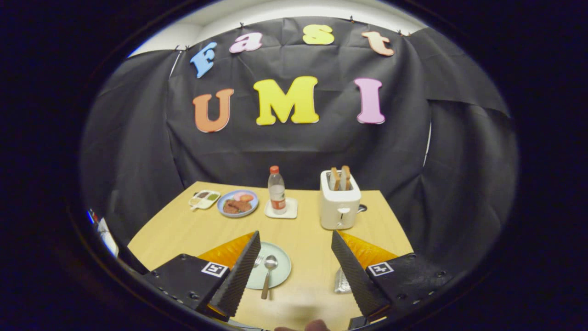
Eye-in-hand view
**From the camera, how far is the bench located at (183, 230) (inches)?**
Approximately 16.5 inches.

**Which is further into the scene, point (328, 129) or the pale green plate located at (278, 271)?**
Point (328, 129), it's more distant.

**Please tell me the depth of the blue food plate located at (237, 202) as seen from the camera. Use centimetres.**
Its depth is about 60.9 centimetres.

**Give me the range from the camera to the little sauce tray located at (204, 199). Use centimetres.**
About 62.6 centimetres from the camera.

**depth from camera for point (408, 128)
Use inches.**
25.9 inches.

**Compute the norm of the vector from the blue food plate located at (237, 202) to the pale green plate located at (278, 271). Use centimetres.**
Around 39.8 centimetres.

